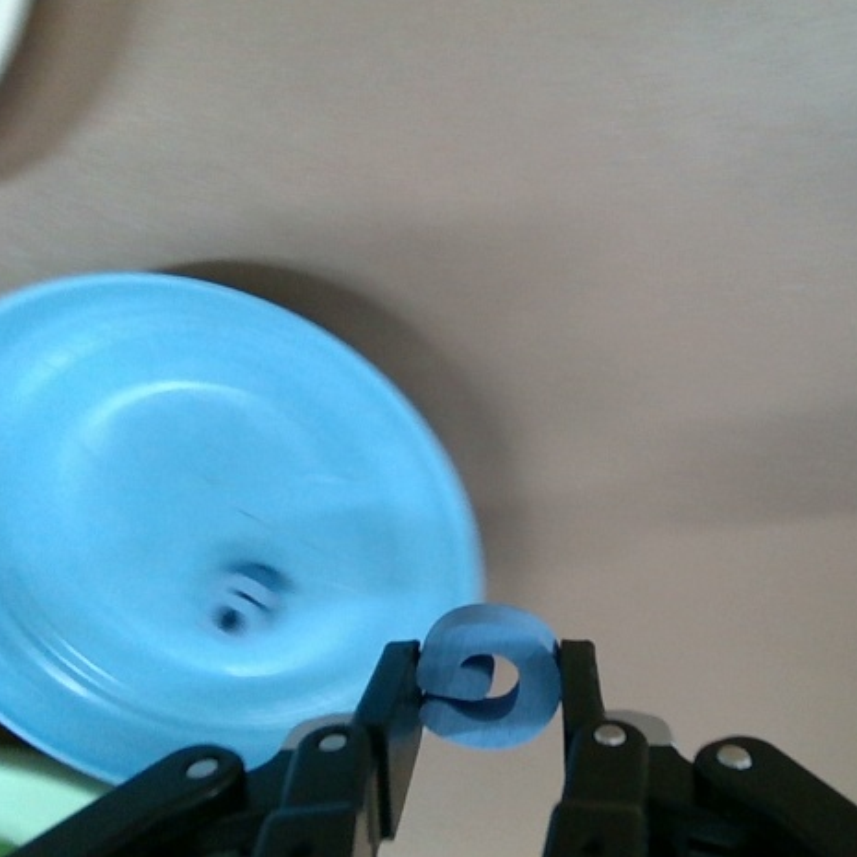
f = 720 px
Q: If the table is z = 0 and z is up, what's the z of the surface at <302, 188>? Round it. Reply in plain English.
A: Measured up from the table, the surface at <302, 188> is at 0 centimetres.
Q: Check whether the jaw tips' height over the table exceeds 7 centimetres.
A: Yes.
